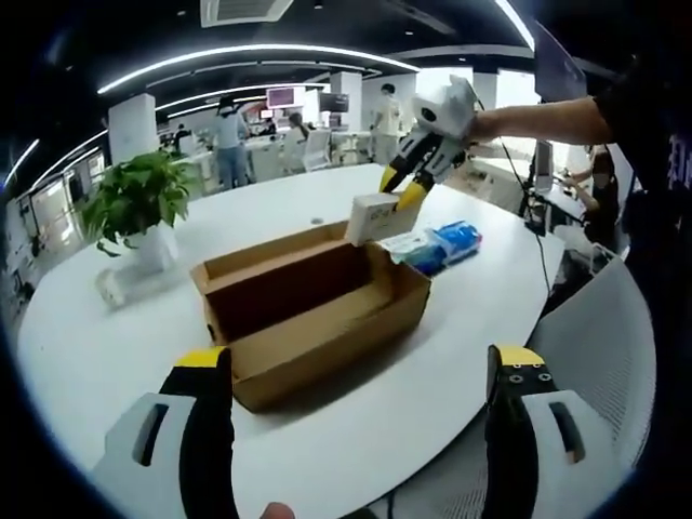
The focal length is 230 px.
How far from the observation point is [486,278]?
0.448 m

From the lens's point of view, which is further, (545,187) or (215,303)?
(545,187)

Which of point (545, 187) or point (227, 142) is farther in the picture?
point (227, 142)

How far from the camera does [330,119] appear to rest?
11.555 ft

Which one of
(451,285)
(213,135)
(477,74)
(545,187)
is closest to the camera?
(451,285)

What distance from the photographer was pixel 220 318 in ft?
0.953

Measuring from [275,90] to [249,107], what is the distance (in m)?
3.511

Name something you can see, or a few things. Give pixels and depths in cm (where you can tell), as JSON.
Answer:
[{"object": "blue-and-white packet", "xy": [443, 245], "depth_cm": 46.4}, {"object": "white table", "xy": [129, 357]}, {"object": "flat white pack", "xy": [382, 216], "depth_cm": 29.9}]

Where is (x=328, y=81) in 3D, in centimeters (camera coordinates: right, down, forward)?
(-83.3, -504.0, 545.5)

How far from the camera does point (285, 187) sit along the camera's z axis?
953 millimetres

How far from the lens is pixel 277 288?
337 millimetres

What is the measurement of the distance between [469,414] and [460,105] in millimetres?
389

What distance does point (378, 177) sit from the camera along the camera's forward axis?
3.569 ft

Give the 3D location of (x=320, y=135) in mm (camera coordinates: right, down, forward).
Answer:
(-456, -1478, 2668)

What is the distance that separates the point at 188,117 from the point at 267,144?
14.219 ft

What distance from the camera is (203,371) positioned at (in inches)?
2.81

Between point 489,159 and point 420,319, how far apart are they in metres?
2.734

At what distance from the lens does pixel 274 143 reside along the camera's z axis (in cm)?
280.6
